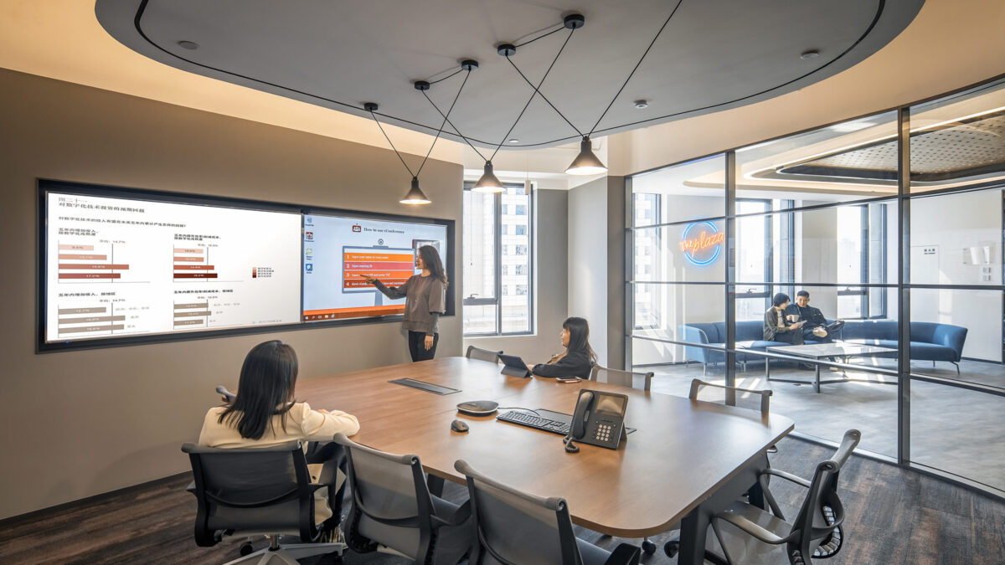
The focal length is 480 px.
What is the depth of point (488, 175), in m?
3.86
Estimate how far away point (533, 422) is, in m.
2.35
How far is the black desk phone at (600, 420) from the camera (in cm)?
209.4
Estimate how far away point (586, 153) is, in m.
3.17
